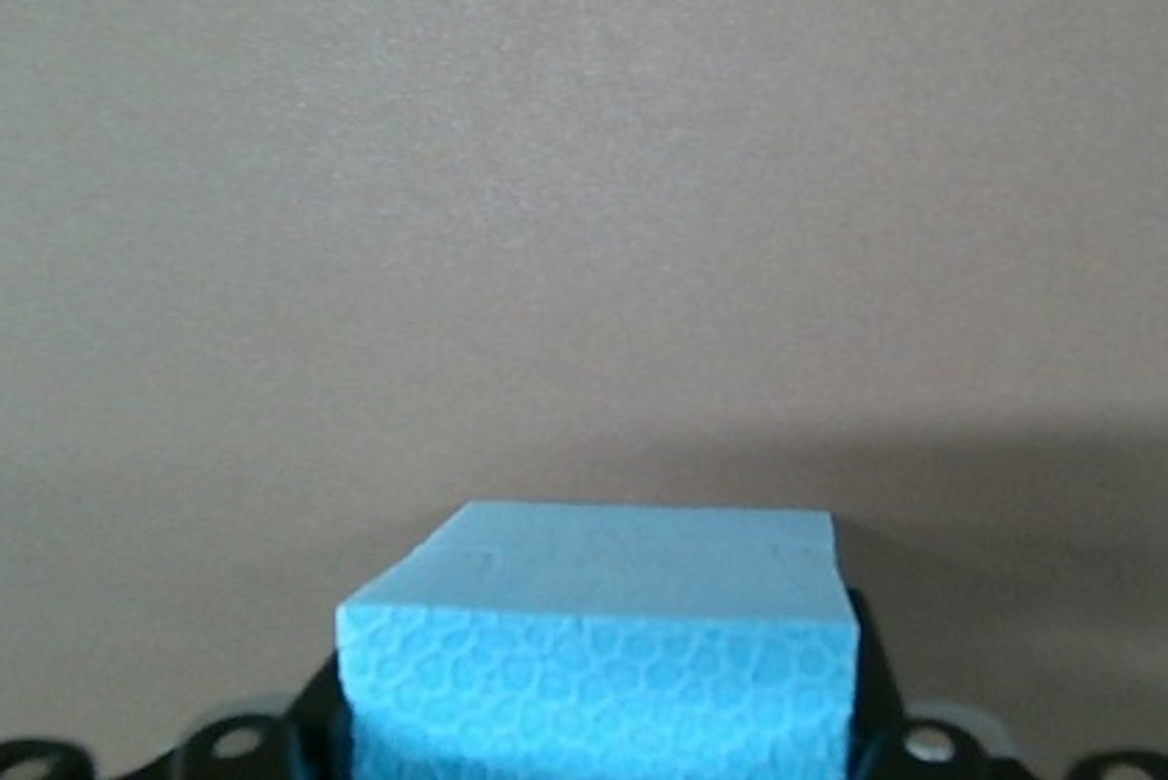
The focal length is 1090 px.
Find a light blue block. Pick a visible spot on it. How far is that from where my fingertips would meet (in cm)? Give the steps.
Where the fingertips would meet: pixel (628, 641), depth ≈ 16.4 cm
Light blue block: pixel (602, 691), depth ≈ 11.9 cm
Forward = object depth - fingertip depth = 11.9 - 16.4 = -4.5 cm
Right of the fingertips ≈ 0.0 cm
Down from the fingertips ≈ -1.1 cm
Distance = √(forward² + right² + down²) = √((-4.5)² + 0.0² + (-1.1)²) = 4.6 cm
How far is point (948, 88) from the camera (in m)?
0.177
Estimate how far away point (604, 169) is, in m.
0.183
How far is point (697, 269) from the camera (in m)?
0.180
